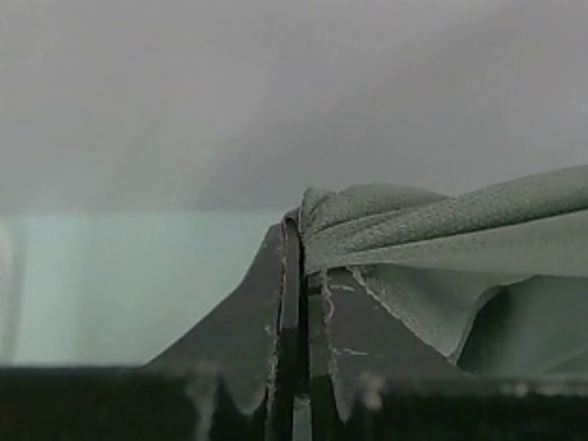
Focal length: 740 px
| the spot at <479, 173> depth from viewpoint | 71.8 centimetres |
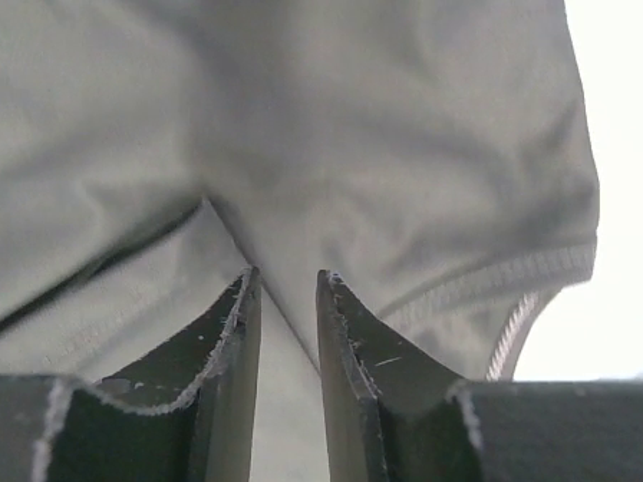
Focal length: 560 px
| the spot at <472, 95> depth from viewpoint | 16.1 centimetres |
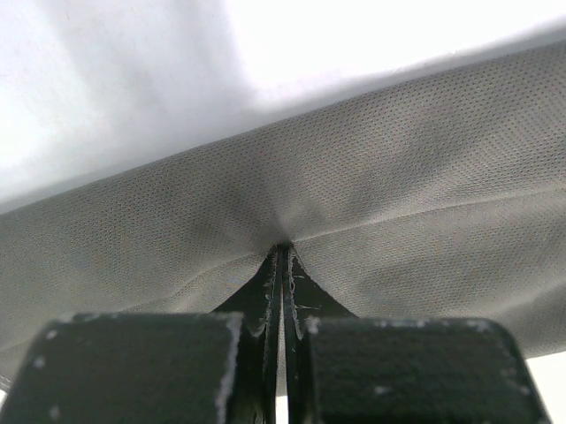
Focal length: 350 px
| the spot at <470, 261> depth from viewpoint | 14.6 centimetres |
